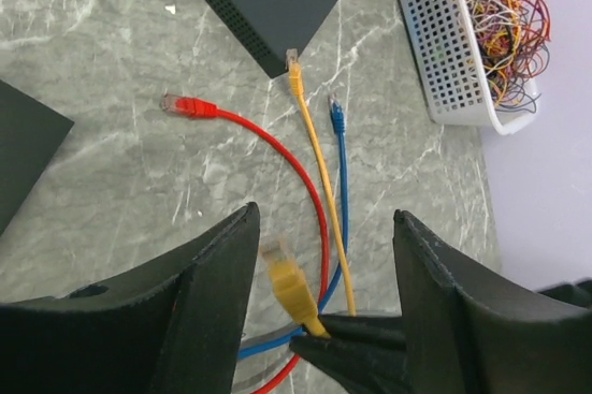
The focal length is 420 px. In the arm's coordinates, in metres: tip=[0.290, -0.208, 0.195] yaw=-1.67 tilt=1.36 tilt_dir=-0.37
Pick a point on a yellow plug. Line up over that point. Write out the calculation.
Yellow plug: pixel (292, 292)
Where the gripper would land: (106, 256)
Offset right in the image ≈ 0.013 m
Offset up in the image ≈ -0.024 m
Image right, in the arm's axes = (cos(yaw), sin(yaw)) = (cos(-1.67), sin(-1.67)) = (-0.099, -0.995)
Image up, in the arm's axes = (-sin(yaw), cos(yaw)) = (0.995, -0.099)
Move = offset right × image right + offset up × image up = 0.013 × (-0.099, -0.995) + (-0.024) × (0.995, -0.099) = (-0.025, -0.011) m
New position = tip + move = (0.290, -0.208) + (-0.025, -0.011) = (0.265, -0.219) m
Distance to move = √((-0.025)² + (-0.011)²) = 0.027 m
Lined up before the move (within 0.02 m)? 0.027 ≥ 0.02, so no
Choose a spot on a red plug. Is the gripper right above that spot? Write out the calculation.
Red plug: pixel (185, 105)
Where the gripper would land: (106, 256)
Offset right in the image ≈ 0.028 m
Offset up in the image ≈ 0.111 m
Image right, in the arm's axes = (cos(yaw), sin(yaw)) = (cos(-1.67), sin(-1.67)) = (-0.099, -0.995)
Image up, in the arm's axes = (-sin(yaw), cos(yaw)) = (0.995, -0.099)
Move = offset right × image right + offset up × image up = 0.028 × (-0.099, -0.995) + 0.111 × (0.995, -0.099) = (0.108, -0.039) m
New position = tip + move = (0.290, -0.208) + (0.108, -0.039) = (0.398, -0.247) m
Distance to move = √(0.108² + (-0.039)²) = 0.115 m
Lined up (within 0.02 m)? 0.115 ≥ 0.02, so no
